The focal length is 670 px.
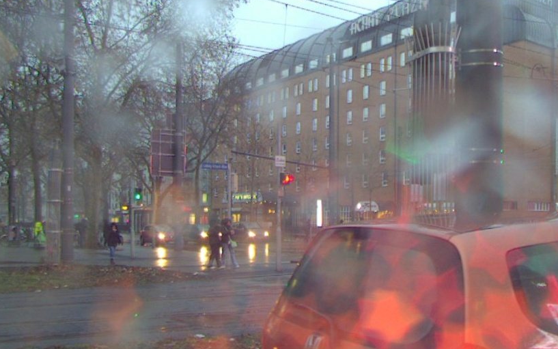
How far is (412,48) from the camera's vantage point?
6.46 meters

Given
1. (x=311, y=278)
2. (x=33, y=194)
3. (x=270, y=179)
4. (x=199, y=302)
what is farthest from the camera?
(x=33, y=194)

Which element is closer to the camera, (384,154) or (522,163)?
(384,154)

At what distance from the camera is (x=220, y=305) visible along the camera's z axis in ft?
39.3

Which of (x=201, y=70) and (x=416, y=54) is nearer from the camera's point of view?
(x=416, y=54)

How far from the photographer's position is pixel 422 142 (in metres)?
6.34

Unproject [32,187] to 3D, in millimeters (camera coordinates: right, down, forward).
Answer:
(-17490, 906, 47859)

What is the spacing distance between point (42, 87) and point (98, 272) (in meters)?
16.9

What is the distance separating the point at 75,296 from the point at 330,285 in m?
10.8

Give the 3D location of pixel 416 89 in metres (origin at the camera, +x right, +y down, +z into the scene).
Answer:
(1.31, -0.78, 6.45)

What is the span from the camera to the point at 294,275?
3220 mm

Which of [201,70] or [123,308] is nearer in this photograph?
[123,308]

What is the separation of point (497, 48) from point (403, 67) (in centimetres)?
90

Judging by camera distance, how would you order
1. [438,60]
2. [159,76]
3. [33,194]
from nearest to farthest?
[438,60] → [159,76] → [33,194]

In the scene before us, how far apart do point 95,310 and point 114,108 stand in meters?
29.1

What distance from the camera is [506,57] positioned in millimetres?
6443

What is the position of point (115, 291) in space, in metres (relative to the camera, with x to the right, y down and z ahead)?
(-3.42, 2.36, 13.99)

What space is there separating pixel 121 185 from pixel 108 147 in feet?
9.72

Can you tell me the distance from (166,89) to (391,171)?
1264 inches

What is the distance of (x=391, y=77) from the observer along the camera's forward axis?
6.44 metres

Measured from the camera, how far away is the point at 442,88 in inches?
248

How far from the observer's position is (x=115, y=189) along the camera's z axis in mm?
39526

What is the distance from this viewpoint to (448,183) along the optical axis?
245 inches
